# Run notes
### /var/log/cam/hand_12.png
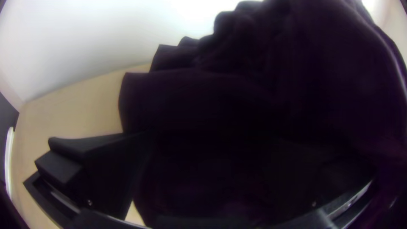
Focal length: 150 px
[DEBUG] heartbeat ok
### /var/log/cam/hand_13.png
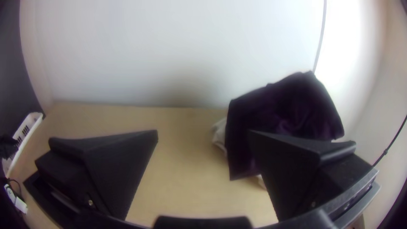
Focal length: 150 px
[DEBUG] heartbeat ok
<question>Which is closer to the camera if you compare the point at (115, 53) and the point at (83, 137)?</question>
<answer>the point at (83, 137)</answer>
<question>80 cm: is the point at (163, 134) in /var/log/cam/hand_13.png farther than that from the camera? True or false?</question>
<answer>false</answer>
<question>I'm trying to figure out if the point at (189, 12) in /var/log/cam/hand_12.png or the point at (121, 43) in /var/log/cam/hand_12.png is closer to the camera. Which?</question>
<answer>the point at (121, 43) in /var/log/cam/hand_12.png</answer>
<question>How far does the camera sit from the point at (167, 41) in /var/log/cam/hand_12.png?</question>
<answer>29.3 cm</answer>
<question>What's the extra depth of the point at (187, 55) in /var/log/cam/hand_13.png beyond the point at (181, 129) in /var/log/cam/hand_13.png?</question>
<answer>11.2 cm</answer>
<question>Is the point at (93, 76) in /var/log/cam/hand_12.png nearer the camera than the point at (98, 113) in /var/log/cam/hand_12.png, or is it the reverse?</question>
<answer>the point at (98, 113) in /var/log/cam/hand_12.png</answer>
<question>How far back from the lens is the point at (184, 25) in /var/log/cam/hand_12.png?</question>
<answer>40.6 cm</answer>
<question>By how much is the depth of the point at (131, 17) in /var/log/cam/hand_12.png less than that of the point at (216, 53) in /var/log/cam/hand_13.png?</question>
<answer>23.0 cm</answer>
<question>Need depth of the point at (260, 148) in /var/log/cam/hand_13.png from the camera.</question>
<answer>8.8 cm</answer>
